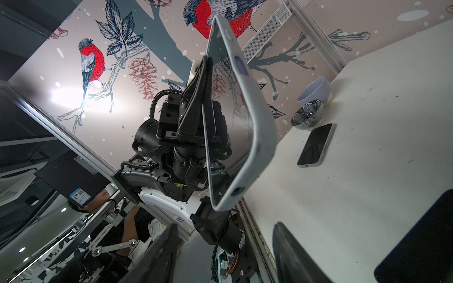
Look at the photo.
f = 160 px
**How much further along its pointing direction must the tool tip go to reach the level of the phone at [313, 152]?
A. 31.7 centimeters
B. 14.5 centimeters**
A.

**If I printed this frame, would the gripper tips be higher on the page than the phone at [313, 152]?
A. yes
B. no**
B.

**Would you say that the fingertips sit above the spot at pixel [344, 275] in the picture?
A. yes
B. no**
A.

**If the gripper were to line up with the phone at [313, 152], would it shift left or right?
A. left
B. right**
B.

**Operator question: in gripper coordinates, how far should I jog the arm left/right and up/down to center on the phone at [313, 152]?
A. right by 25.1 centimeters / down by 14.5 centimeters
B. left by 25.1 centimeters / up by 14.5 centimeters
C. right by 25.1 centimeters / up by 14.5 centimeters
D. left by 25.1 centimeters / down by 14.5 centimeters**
A.

